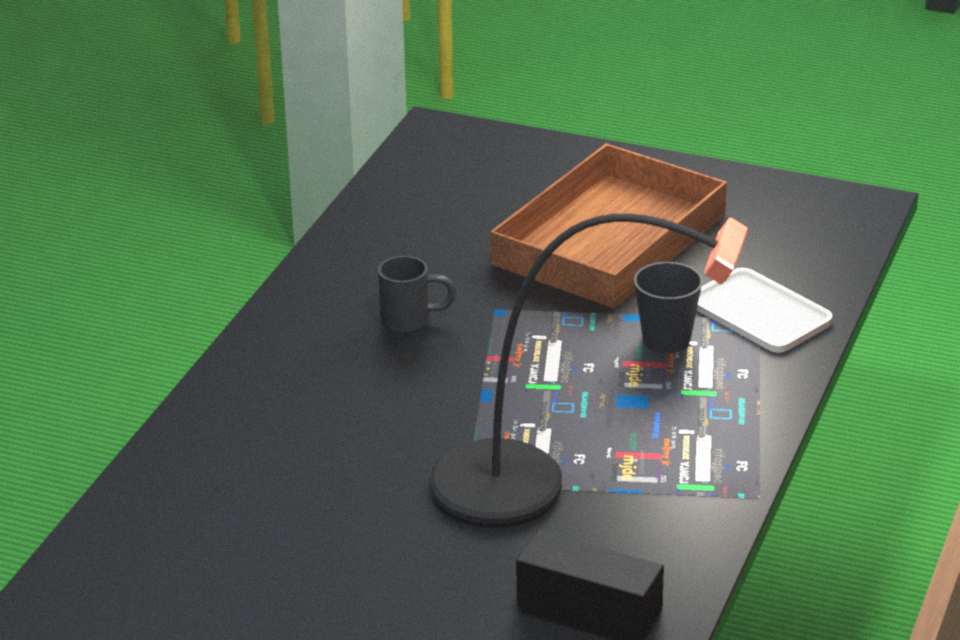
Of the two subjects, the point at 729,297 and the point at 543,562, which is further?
the point at 729,297

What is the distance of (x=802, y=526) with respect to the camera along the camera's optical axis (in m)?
3.88

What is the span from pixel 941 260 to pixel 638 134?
72.9 centimetres

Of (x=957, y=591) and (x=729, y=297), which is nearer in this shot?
(x=957, y=591)

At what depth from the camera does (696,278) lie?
10.475 ft

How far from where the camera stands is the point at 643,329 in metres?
3.20

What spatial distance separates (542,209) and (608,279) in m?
0.23

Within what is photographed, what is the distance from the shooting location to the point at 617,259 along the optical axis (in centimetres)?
339.4

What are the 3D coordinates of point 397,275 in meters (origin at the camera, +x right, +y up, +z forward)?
(-0.110, 0.060, 3.279)

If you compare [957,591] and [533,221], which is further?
[533,221]

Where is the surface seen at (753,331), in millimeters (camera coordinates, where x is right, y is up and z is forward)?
(362, -15, 3239)

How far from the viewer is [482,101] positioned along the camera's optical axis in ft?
16.69

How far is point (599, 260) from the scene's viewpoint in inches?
133.56

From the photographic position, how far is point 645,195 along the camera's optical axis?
3.54m

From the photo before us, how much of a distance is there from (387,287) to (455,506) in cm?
42.1

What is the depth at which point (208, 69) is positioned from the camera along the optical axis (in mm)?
5225

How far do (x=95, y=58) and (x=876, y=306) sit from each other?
6.062 ft
